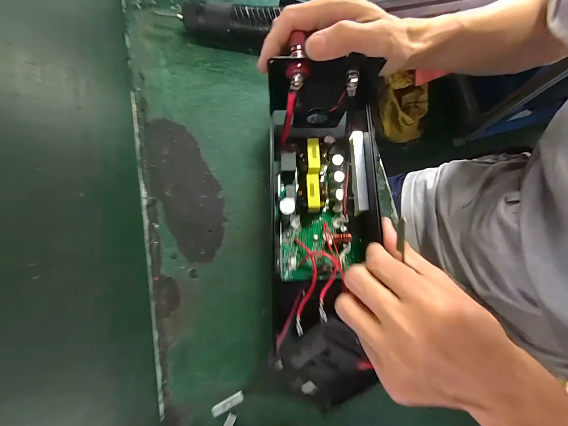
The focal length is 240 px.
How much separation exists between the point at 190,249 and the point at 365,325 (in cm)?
19.0

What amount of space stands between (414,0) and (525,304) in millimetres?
450

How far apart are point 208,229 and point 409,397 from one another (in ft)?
0.727

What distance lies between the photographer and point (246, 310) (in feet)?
0.815

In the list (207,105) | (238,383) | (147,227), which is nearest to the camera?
(238,383)

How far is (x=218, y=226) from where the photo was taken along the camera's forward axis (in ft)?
0.891

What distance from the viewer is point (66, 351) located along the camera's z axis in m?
0.834

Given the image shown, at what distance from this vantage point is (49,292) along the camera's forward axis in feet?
3.031

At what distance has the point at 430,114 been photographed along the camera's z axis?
104.2cm

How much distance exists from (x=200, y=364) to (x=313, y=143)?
25.0 centimetres

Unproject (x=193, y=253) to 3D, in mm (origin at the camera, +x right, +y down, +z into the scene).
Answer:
(-98, 44, 264)

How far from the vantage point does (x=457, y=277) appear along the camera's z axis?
0.359 m

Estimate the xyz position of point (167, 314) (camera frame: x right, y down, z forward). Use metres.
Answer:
(-0.120, 0.104, 0.250)

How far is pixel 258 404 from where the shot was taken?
232 millimetres

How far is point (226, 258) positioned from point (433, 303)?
7.63 inches

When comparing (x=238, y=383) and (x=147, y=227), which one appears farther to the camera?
(x=147, y=227)

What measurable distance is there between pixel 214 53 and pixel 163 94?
86mm

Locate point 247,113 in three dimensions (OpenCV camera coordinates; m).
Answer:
(-0.046, -0.124, 0.303)

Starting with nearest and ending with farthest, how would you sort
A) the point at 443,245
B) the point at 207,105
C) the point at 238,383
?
1. the point at 238,383
2. the point at 207,105
3. the point at 443,245

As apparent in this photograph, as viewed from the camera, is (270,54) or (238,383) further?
(238,383)

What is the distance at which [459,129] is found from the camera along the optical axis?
1.046m

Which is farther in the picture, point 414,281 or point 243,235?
point 243,235

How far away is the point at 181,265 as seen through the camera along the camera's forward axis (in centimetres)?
26.1
